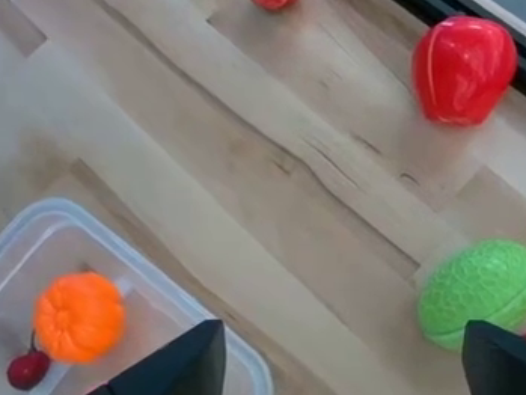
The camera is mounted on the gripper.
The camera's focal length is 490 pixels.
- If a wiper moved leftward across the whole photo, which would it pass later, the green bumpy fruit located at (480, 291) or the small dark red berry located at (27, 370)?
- the small dark red berry
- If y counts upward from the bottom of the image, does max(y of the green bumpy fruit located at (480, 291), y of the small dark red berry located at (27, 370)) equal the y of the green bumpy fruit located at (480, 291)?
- yes
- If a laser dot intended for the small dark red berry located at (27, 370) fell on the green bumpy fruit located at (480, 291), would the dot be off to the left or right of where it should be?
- right
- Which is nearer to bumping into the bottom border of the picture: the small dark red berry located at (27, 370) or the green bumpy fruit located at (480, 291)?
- the small dark red berry
